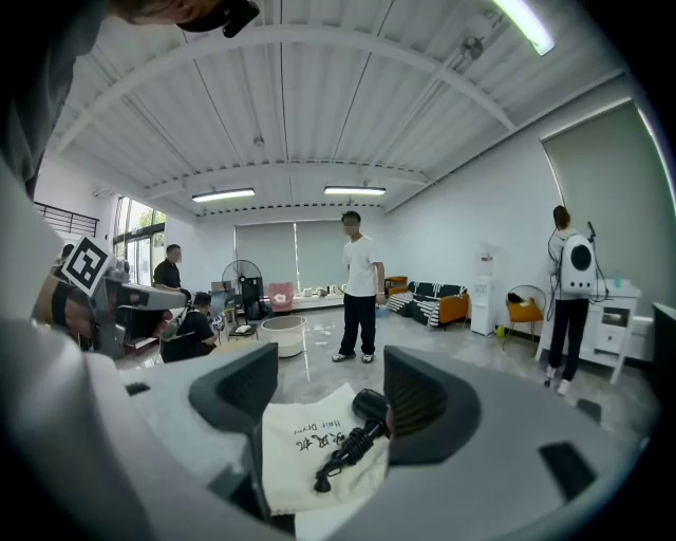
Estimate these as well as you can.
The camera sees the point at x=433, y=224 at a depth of 2.90 m.
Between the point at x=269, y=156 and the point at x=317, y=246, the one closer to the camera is the point at x=269, y=156.
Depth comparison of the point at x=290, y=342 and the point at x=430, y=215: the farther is the point at x=430, y=215.
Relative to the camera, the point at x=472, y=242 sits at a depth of 2.08 m.
